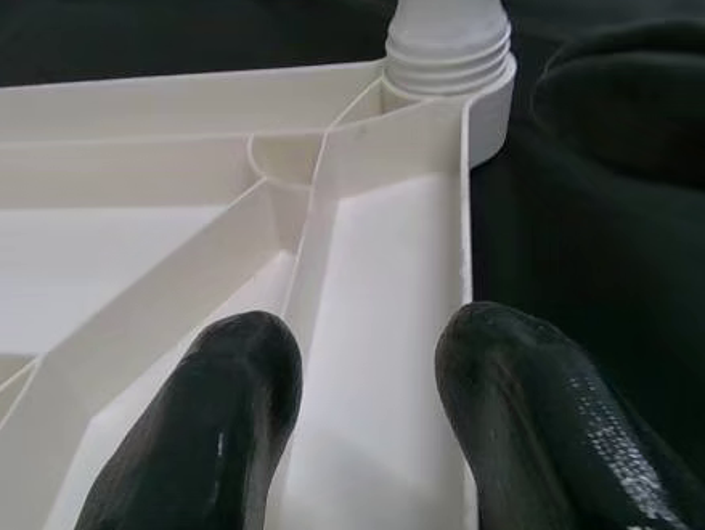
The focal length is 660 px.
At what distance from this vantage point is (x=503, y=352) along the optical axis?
7.7cm

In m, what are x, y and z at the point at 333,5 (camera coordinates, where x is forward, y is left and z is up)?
(0.383, 0.011, 0.148)

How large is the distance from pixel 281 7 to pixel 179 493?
379 millimetres

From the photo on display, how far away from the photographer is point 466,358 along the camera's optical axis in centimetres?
8.6

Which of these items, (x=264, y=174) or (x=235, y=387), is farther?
(x=264, y=174)

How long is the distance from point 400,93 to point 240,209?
0.080 metres

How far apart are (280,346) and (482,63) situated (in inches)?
7.21

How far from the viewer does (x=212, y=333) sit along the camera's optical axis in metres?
0.087

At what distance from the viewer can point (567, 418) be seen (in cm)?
6.5

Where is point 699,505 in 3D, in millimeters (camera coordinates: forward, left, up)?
(58, -30, -21)

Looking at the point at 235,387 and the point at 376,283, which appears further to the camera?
the point at 376,283

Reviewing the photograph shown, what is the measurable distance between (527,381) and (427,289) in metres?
0.137

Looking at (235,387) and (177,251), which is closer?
(235,387)

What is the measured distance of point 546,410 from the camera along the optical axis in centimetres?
6.6

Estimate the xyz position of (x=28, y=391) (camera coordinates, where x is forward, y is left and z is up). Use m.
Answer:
(0.157, 0.081, -0.031)

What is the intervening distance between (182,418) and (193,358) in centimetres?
1.2

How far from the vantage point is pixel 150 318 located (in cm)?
19.1

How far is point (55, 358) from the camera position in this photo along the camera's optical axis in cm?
16.4

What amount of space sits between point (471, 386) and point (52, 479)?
12.7 centimetres

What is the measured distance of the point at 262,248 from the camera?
225 mm

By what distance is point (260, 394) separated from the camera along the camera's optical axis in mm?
75
